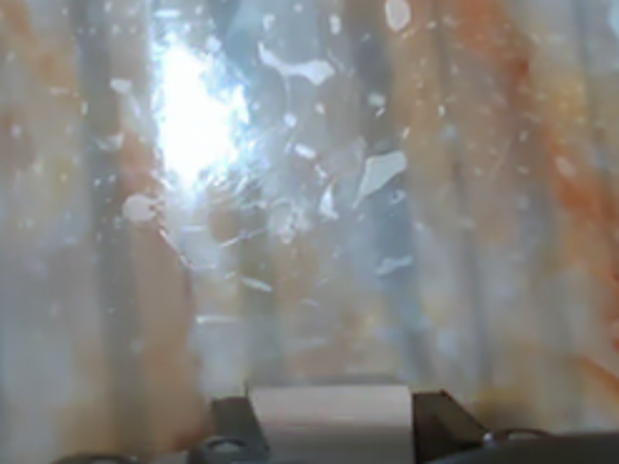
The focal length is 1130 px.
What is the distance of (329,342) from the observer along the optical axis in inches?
14.46

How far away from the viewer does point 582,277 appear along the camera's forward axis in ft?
1.24

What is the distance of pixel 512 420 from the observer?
373 millimetres

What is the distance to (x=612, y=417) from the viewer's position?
1.236ft

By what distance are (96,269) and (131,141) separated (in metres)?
0.04

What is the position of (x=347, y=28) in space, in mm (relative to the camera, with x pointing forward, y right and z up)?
(373, 12, 66)

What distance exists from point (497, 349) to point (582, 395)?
2.9 cm

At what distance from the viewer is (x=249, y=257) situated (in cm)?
36.5

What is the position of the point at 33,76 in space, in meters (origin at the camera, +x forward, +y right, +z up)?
(0.360, -0.089, 0.051)

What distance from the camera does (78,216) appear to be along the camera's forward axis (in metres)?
0.36

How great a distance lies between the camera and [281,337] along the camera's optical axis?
365mm

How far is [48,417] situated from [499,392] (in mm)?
142

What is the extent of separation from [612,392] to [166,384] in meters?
0.14

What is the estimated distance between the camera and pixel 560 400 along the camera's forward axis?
0.38m

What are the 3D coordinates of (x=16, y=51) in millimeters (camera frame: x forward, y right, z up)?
(360, -95, 59)

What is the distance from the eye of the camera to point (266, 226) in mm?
367

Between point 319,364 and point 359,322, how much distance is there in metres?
0.02

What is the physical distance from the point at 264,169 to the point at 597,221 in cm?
10.7
